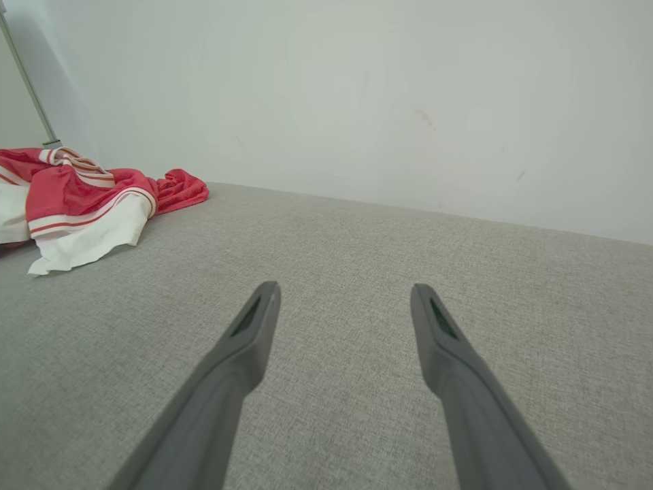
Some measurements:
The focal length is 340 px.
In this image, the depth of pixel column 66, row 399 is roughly 207 mm.
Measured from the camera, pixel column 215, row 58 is 695 mm away.
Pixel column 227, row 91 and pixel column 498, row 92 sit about 537 mm from each other.
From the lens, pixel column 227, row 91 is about 723 mm away.
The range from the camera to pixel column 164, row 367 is 215 mm.
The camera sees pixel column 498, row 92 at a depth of 462 mm.
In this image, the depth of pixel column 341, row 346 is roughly 210 mm.
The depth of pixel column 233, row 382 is 75 mm.
